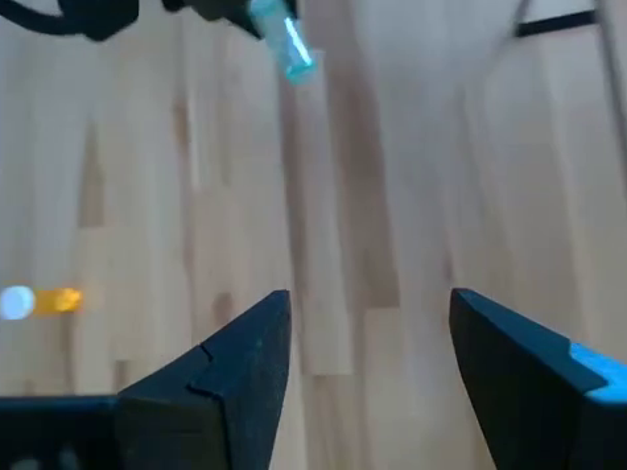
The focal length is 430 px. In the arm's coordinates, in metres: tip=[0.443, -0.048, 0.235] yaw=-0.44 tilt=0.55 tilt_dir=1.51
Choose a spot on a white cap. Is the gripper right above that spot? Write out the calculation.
White cap: at (16, 304)
Going straight down, the gripper lands at: (416, 299)
Offset right in the image ≈ -0.316 m
Offset up in the image ≈ -0.006 m
Image right, in the arm's axes = (cos(yaw), sin(yaw)) = (cos(-0.44), sin(-0.44)) = (0.905, -0.426)
Image up, in the arm's axes = (-sin(yaw), cos(yaw)) = (0.426, 0.905)
Move = offset right × image right + offset up × image up = -0.316 × (0.905, -0.426) + (-0.006) × (0.426, 0.905) = (-0.289, 0.129) m
Target = tip + move = (0.443, -0.048) + (-0.289, 0.129) = (0.154, 0.081) m
Length of the move = √((-0.289)² + 0.129²) = 0.316 m
Lined up (within 0.02 m)? 0.316 ≥ 0.02, so no
